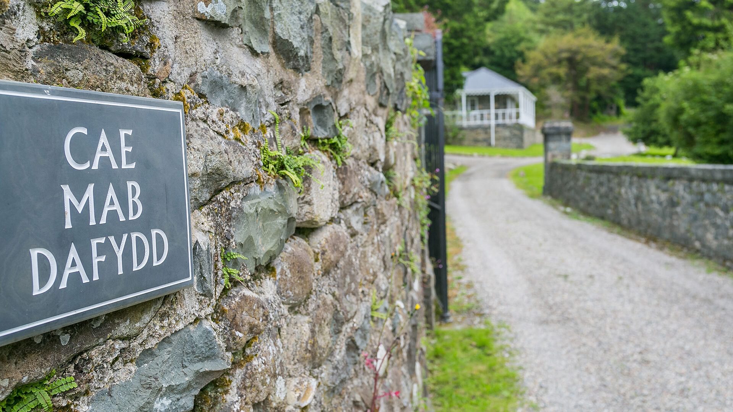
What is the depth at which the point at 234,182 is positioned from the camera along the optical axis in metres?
1.17

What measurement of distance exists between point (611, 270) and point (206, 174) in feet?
24.4

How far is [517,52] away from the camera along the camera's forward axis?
4472cm

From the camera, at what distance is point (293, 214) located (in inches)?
57.4

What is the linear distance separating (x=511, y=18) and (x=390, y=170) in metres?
54.2

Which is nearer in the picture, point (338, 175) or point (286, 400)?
point (286, 400)

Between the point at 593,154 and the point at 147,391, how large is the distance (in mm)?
27345

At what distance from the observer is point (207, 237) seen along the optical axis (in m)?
1.07

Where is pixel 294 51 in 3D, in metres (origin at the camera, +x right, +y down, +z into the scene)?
(-0.20, -0.43, 1.46)

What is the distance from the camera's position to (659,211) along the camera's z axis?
924 centimetres

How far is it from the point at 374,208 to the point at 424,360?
2.56 metres

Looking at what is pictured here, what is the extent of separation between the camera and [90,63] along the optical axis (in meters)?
0.84

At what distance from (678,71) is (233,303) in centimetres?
1945

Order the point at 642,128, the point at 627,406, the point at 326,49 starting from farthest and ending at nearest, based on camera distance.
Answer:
the point at 642,128, the point at 627,406, the point at 326,49

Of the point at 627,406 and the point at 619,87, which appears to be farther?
the point at 619,87

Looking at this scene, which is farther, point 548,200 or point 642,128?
point 642,128

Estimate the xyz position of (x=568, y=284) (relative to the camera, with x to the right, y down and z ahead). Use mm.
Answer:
(2643, 1028, 6953)

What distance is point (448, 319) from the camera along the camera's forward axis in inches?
236

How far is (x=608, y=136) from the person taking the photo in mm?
40062

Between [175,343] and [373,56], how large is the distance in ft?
5.61

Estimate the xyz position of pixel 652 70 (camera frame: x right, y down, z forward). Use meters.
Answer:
(25.68, -12.21, 47.62)

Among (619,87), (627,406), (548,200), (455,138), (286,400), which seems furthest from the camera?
(619,87)

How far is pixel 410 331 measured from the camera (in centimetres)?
346
